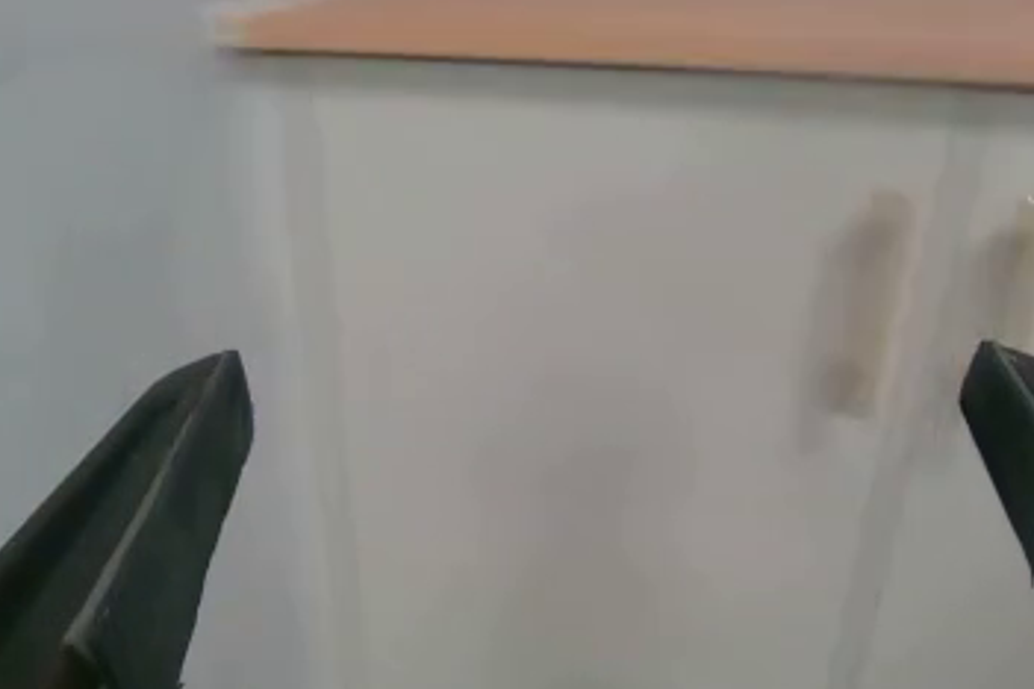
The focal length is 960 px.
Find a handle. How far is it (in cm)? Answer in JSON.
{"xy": [876, 260], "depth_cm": 57.5}
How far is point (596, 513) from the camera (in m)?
0.690
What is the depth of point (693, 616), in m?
0.726
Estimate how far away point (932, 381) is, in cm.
60.8
